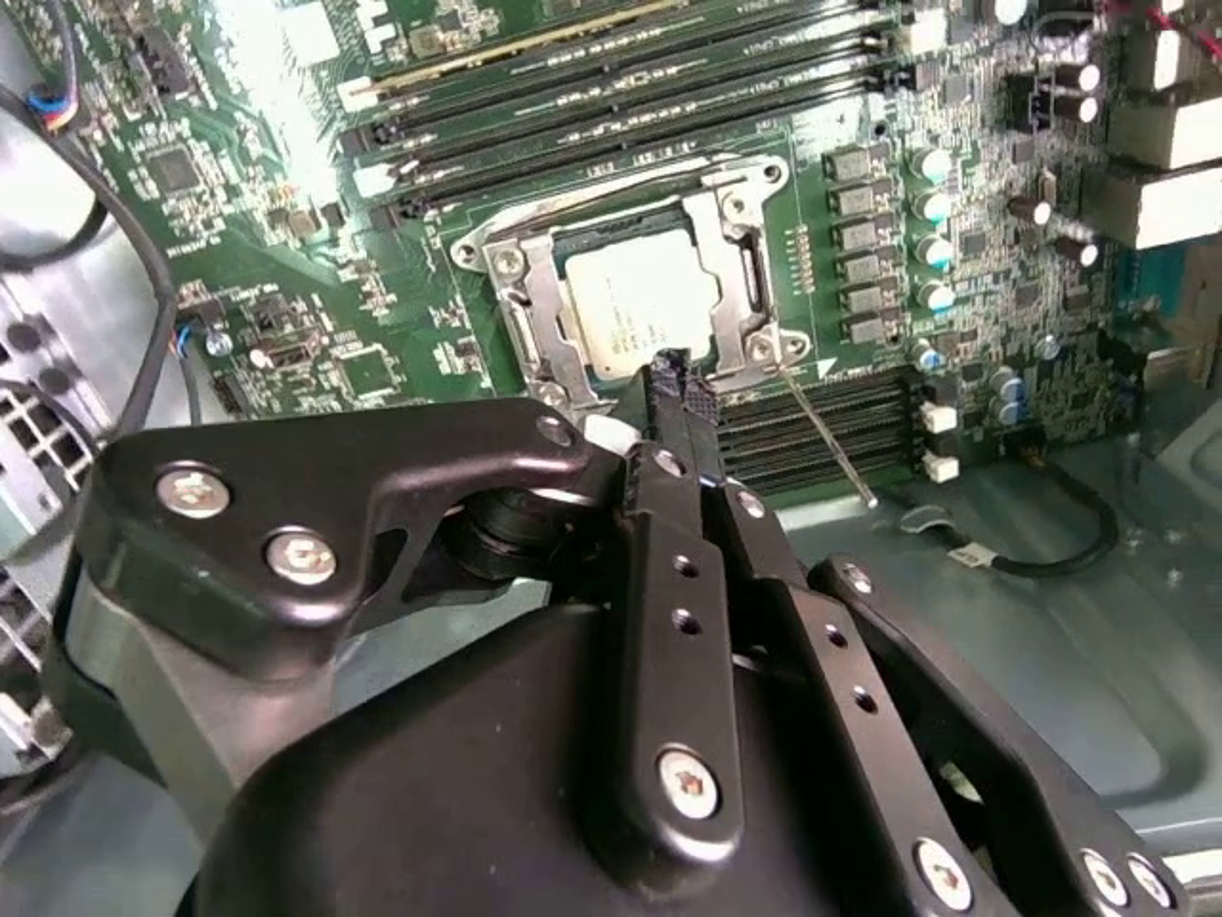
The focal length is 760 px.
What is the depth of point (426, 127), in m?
0.209
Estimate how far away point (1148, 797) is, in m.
0.166
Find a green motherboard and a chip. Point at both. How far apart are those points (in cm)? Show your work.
Green motherboard: pixel (409, 201), depth ~ 21.1 cm
Chip: pixel (172, 170), depth ~ 21.7 cm
Offset in the image plane ~ 7.2 cm
Depth offset = 21.7 - 21.1 = 0.6 cm
Straight-line distance = sqrt(offset in the image plane**2 + depth offset**2) = sqrt(7.2**2 + 0.6**2) = 7.2 cm
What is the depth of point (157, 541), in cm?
6.6
